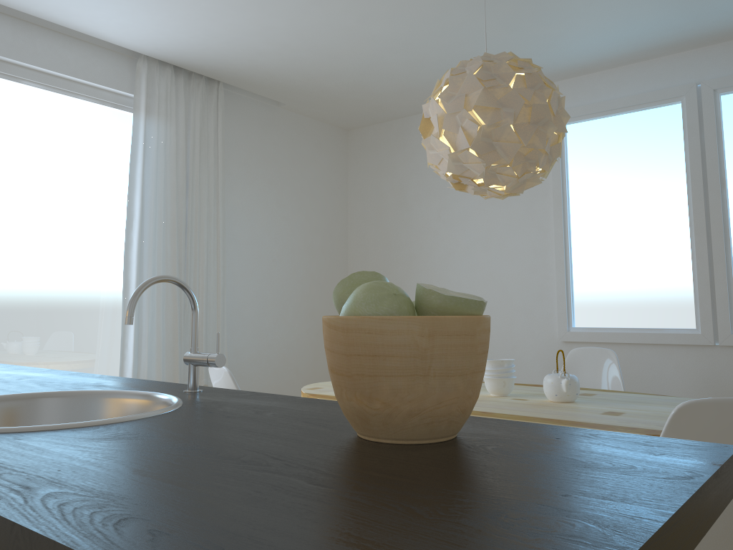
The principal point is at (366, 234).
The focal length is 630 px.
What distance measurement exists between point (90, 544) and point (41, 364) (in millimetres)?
3560

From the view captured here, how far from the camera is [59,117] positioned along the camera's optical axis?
3.71m

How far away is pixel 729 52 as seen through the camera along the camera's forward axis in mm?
3796

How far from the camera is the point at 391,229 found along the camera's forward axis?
5246 mm

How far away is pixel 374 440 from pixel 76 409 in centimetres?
69

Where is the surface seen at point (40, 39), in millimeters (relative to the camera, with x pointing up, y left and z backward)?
(1098, 1834, -3564)

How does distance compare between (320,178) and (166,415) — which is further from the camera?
(320,178)

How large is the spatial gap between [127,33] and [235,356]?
2230 millimetres

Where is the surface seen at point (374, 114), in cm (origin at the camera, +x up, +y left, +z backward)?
(98, -6, -520)

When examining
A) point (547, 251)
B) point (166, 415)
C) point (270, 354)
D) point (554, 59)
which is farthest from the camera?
point (270, 354)

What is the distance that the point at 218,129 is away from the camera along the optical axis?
442cm

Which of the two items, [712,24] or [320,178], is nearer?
[712,24]

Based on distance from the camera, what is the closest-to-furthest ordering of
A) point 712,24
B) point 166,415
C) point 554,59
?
point 166,415
point 712,24
point 554,59

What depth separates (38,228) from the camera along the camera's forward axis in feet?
11.7

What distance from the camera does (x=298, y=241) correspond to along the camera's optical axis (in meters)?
5.05

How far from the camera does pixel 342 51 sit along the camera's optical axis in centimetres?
394

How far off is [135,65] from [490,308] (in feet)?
9.61

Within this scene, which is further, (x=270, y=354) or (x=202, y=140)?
(x=270, y=354)

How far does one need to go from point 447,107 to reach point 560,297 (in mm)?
2145

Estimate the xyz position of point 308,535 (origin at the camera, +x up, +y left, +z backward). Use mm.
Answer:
(-198, 38, -418)

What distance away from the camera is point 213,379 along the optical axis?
2.46 m

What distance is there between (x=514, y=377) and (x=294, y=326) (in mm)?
2433

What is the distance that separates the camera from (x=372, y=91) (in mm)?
4644
